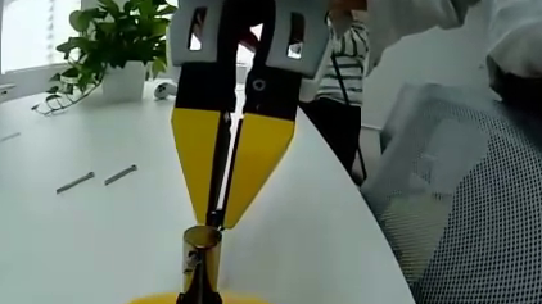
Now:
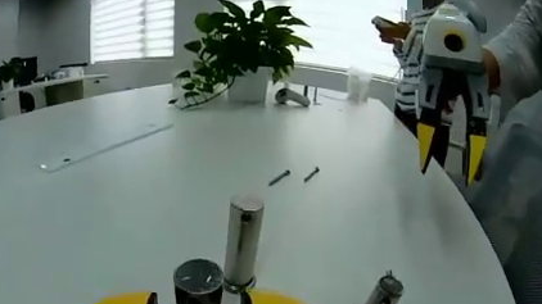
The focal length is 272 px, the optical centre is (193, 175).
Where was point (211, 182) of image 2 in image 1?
[4, 192]
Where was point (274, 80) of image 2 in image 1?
[153, 75]
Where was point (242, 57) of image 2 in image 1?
[111, 53]
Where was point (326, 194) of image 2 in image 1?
[125, 196]
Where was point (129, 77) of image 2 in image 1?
[34, 85]
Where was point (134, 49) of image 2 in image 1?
[42, 56]
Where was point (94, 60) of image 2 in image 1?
[5, 70]
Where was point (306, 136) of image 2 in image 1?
[158, 129]
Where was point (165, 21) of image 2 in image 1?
hidden
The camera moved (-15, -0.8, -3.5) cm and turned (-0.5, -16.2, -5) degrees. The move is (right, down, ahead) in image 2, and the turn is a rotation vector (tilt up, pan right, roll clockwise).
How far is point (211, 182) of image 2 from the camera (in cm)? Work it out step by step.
Same point in image 1: (4, 192)
Lens distortion: too large to triangulate
Estimated depth ≈ 32.1 cm
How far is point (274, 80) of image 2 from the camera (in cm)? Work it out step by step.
Same point in image 1: (153, 75)
Lens distortion: too large to triangulate
Estimated depth ≈ 94.7 cm
